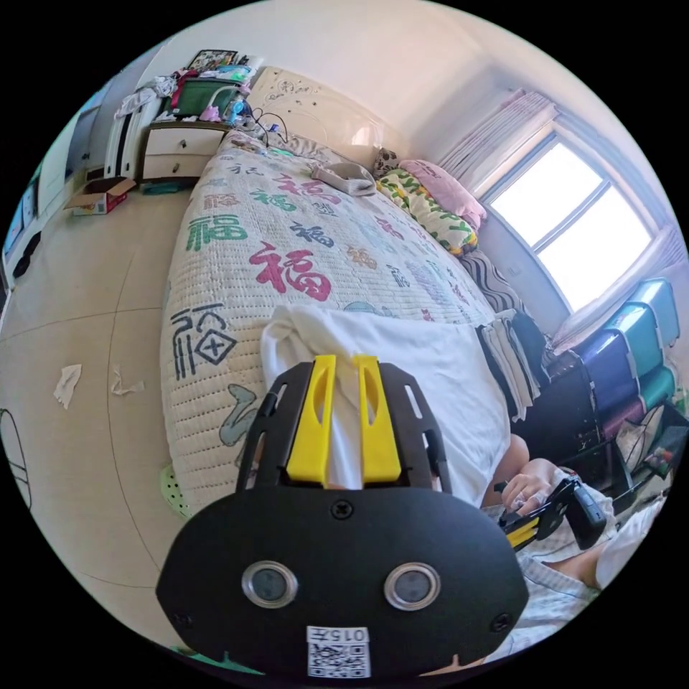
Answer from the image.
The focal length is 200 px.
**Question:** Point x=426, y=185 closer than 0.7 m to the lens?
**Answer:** No.

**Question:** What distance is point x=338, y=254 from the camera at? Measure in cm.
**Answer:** 39.9 cm.

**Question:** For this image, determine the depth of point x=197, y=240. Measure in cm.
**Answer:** 23.7 cm.

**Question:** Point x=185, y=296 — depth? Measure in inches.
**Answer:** 7.5 in.

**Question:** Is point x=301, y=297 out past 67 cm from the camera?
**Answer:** No.

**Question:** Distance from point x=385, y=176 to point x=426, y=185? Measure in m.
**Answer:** 0.403 m.

